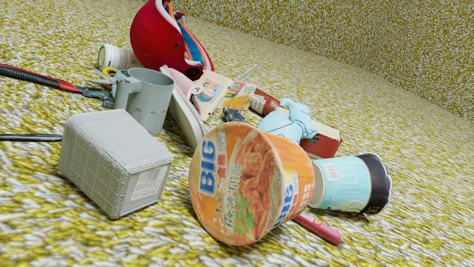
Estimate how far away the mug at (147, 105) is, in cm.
60.2
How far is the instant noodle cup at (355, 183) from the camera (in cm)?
58.3
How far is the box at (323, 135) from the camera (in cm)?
79.9
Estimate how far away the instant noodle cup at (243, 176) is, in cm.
45.5
